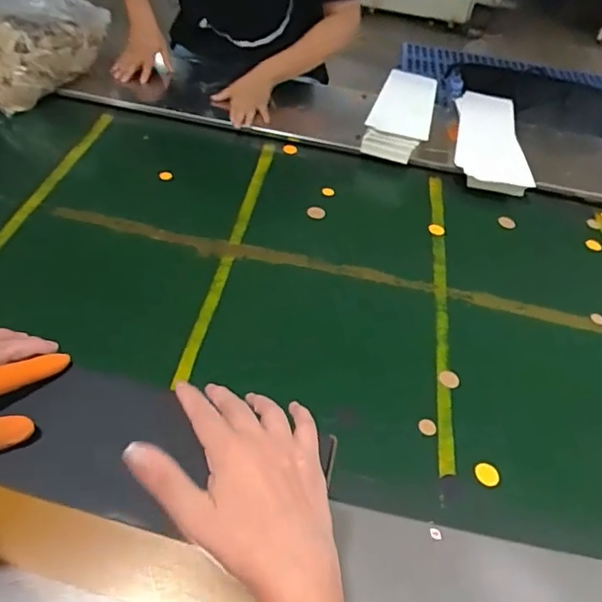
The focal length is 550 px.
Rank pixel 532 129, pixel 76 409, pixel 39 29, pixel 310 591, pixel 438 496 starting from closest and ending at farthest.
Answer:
pixel 310 591
pixel 76 409
pixel 438 496
pixel 39 29
pixel 532 129

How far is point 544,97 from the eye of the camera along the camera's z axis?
4.502 ft

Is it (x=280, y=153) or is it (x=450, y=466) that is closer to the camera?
(x=450, y=466)

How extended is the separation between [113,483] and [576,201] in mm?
1114

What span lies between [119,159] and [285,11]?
0.575 meters

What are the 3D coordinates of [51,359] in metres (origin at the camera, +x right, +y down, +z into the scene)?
(-0.195, 0.045, 0.432)

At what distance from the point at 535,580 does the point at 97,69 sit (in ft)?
4.286

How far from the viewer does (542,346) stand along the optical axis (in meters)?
0.829

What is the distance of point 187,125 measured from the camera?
1.219 m

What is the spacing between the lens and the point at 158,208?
1.370 m

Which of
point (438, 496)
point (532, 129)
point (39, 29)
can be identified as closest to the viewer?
point (438, 496)

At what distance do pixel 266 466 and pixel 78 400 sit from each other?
16.6cm

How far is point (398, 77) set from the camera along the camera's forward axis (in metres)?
1.344

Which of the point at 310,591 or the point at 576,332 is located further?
the point at 576,332

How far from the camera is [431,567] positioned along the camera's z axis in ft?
1.907

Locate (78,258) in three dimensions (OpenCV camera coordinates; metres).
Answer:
(-0.368, -0.070, 0.910)

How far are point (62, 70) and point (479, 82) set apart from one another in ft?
3.267

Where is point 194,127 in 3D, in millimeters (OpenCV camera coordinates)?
(-238, -387, 1220)

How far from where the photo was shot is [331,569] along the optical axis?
32.6cm

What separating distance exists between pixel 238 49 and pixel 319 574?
1.374 metres

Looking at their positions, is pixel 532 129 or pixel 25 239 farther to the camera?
pixel 532 129

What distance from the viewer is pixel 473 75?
141.0cm

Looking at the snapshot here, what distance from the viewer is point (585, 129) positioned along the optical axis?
1.333m
